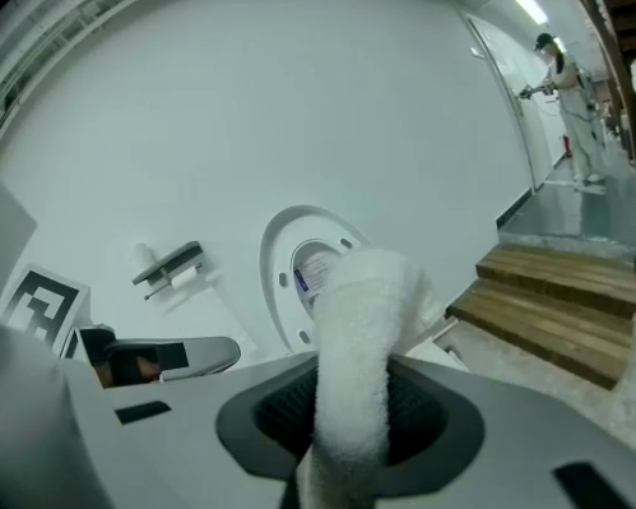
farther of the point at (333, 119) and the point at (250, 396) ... The point at (333, 119)
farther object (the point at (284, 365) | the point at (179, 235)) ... The point at (179, 235)
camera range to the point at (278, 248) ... 0.637 m
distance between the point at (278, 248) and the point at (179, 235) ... 0.431 m
